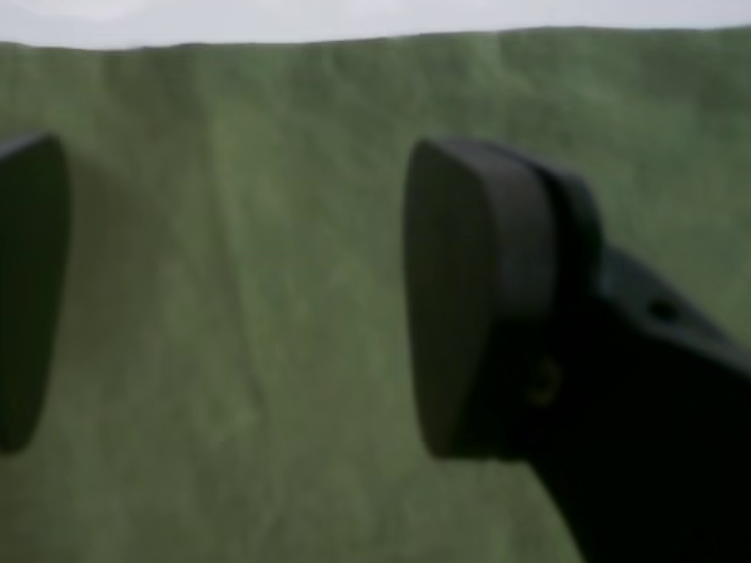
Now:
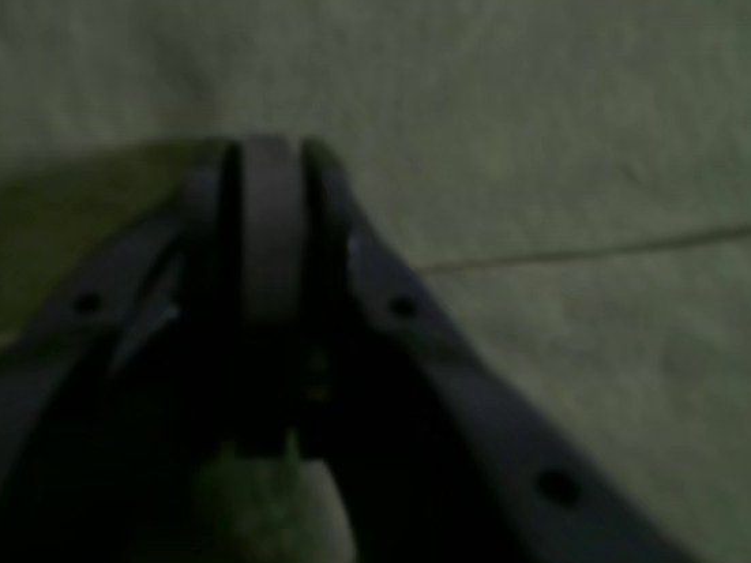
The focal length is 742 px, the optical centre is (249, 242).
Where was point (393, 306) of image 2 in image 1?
on the gripper
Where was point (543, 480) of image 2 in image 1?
on the gripper
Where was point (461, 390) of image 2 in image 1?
on the gripper
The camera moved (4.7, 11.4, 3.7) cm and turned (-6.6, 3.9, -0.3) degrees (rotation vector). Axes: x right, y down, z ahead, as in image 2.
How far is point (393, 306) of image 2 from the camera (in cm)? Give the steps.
Match in image 1: it moves with the camera, so can't triangulate
Depth by eye ≈ 8.7 cm
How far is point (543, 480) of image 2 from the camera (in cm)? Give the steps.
Match in image 1: it moves with the camera, so can't triangulate
Depth by eye ≈ 6.5 cm
